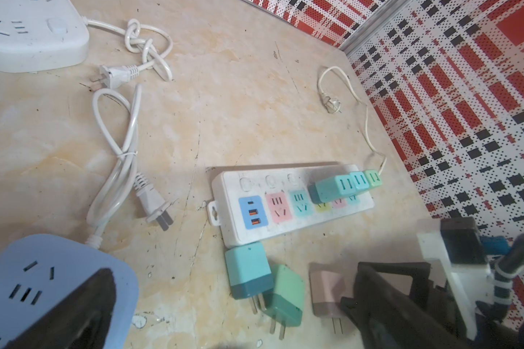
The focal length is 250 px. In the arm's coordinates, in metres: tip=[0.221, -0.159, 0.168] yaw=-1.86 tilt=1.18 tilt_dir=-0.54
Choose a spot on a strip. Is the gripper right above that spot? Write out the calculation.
Strip: pixel (256, 226)
Going straight down, the gripper lands at: (133, 311)
Gap right in the image ~ 0.109 m
Gap up in the image ~ 0.077 m
Image right, in the arm's axes = (cos(yaw), sin(yaw)) = (cos(-1.86), sin(-1.86)) = (-0.285, -0.958)
Image up, in the arm's axes = (-sin(yaw), cos(yaw)) = (0.958, -0.285)
Move = gap right * image right + gap up * image up = 0.109 * (-0.285, -0.958) + 0.077 * (0.958, -0.285) = (0.043, -0.126) m
Target = tip + move = (0.221, -0.159) + (0.043, -0.126) = (0.264, -0.285) m
Length of the move = sqrt(0.043**2 + (-0.126)**2) = 0.133 m
Lined up (within 0.02 m)? 0.133 >= 0.02, so no
